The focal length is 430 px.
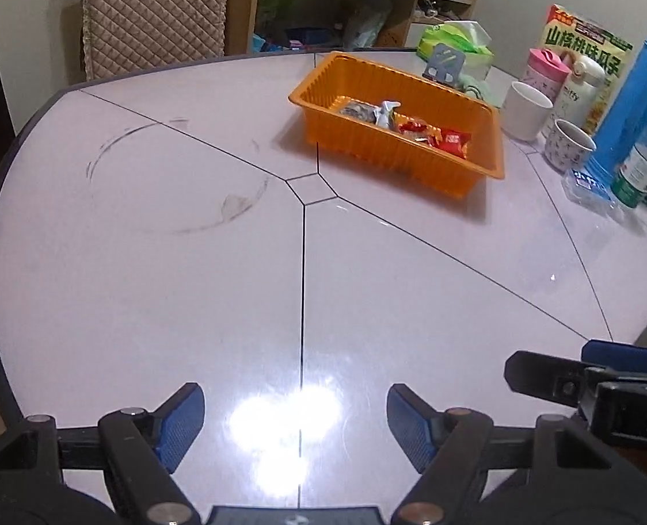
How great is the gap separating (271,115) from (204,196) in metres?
0.198

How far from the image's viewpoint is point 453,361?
382mm

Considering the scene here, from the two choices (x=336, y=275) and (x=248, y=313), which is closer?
(x=248, y=313)

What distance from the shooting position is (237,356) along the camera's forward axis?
1.130 ft

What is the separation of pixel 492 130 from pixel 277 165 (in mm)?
311

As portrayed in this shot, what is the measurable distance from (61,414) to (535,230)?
589mm

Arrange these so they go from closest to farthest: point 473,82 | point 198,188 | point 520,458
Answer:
point 520,458 → point 198,188 → point 473,82

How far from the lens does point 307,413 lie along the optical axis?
32.4 centimetres

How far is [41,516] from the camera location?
1.87 inches

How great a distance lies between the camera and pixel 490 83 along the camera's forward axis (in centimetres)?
88.1

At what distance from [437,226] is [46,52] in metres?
1.413

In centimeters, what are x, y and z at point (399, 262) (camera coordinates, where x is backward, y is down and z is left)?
(-44.8, 0.0, -8.0)

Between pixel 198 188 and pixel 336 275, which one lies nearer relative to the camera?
pixel 336 275

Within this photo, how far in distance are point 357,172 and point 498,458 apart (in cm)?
47.4

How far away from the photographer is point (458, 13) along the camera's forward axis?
1.442 meters

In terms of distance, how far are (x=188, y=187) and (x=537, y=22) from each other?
1.422 metres

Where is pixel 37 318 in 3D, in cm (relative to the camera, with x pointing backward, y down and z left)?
(-32.3, 4.7, 25.7)

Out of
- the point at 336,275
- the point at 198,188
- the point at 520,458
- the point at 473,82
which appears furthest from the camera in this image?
the point at 473,82

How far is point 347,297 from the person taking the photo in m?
0.406

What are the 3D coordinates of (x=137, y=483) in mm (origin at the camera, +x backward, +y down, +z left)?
(-63, 39, 32)

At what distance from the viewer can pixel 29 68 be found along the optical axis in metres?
1.117

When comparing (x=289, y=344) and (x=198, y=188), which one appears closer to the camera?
(x=289, y=344)

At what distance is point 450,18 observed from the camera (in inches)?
56.25
